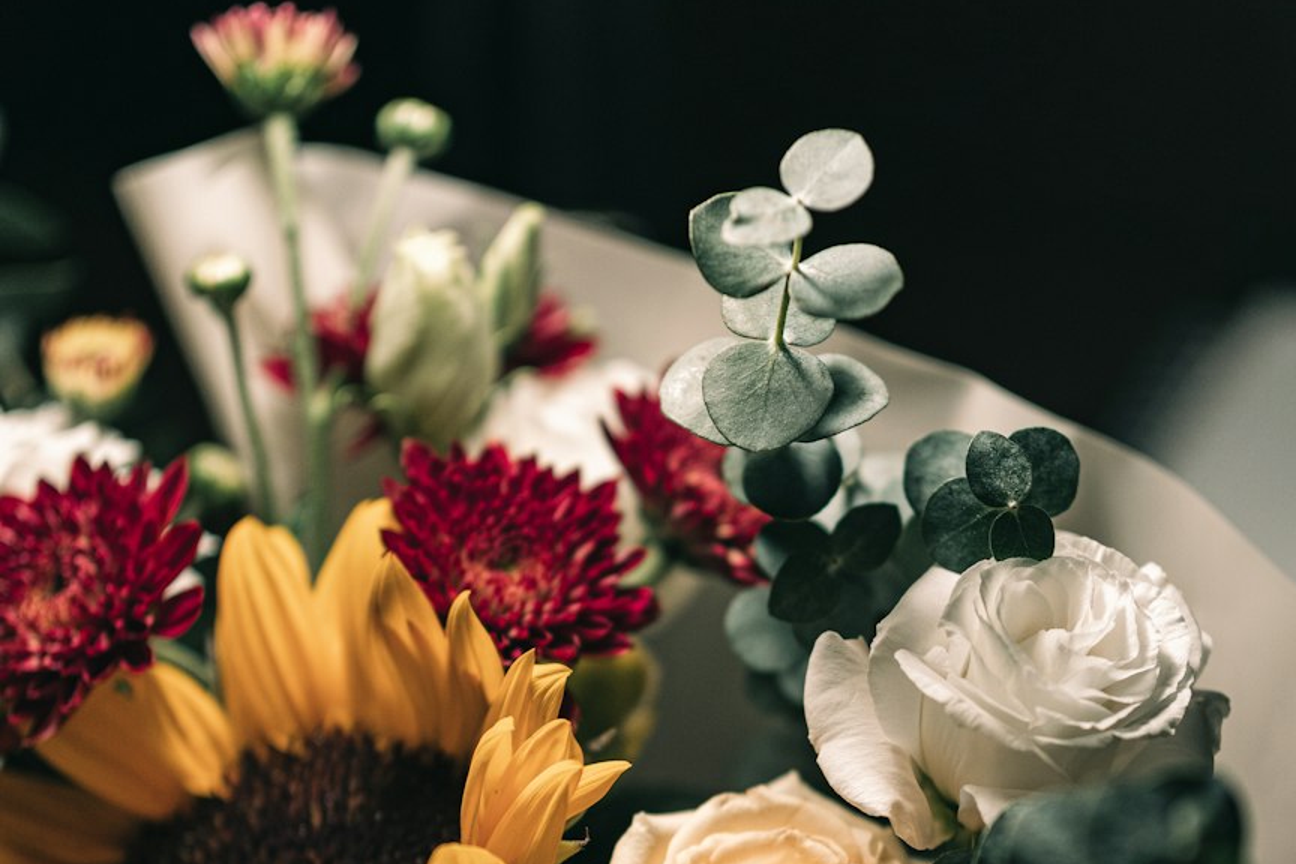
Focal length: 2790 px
[request] The red chrysanthemum seen at (518, 551) from the green stem seen at (302, 330), distance?
[reply] 3.8 inches
[request] Need the closer of the leafy sprig seen at (783, 306) and the green stem seen at (302, 330) to the camera.
[reply] the leafy sprig
[request] Between the point at (227, 359) and the point at (741, 416), which is nearer the lens?
[reply] the point at (741, 416)
[request] the depth at the red chrysanthemum seen at (518, 551)?
[reply] 19.7 inches
[request] Looking at this photo, what's the depth of the point at (267, 648)?
[reply] 20.7 inches
